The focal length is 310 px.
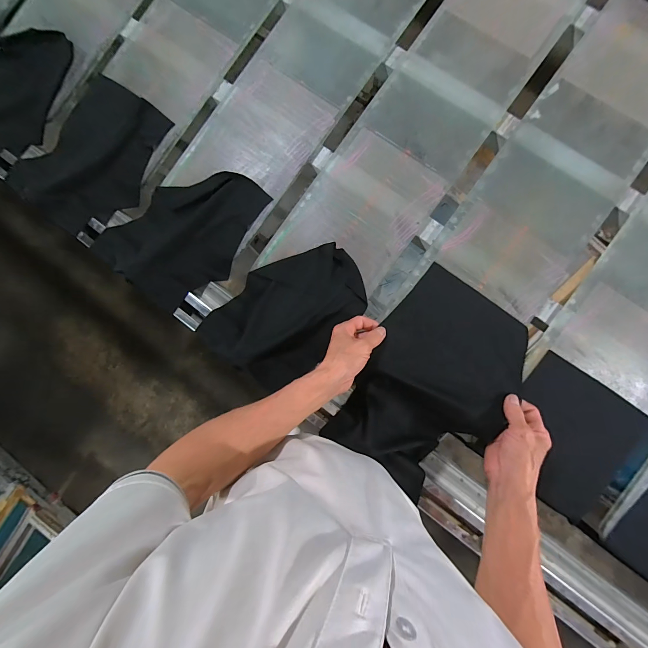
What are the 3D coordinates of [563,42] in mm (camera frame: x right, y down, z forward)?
(390, -457, 500)

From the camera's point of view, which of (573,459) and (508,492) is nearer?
(508,492)

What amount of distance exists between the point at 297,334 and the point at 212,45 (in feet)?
1.695

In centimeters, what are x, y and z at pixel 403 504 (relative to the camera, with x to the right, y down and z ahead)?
(8.4, 19.0, 32.4)

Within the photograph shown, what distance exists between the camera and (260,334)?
48.6 centimetres

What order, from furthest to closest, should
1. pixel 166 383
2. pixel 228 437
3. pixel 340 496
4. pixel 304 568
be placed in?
pixel 166 383 → pixel 228 437 → pixel 340 496 → pixel 304 568

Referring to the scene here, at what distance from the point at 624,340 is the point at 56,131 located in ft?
3.225

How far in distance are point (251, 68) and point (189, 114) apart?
13.1cm

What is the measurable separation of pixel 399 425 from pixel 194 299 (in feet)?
1.248

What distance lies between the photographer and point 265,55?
1.726 feet

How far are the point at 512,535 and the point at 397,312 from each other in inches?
12.28

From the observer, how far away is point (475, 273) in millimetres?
486

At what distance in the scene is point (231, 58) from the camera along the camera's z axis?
20.89 inches

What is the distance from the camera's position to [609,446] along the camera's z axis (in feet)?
1.505

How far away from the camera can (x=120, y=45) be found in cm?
53.9

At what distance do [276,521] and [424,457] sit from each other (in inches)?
13.19

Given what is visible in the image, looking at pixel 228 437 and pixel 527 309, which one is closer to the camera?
pixel 228 437

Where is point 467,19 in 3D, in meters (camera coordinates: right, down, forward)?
(0.235, -0.497, 0.502)

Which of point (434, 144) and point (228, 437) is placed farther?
point (434, 144)

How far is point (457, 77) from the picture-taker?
1.648 ft

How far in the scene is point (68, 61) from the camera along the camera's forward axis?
0.537 meters

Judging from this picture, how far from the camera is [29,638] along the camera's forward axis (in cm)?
14.0

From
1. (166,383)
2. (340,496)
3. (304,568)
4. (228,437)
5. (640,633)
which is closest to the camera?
(304,568)
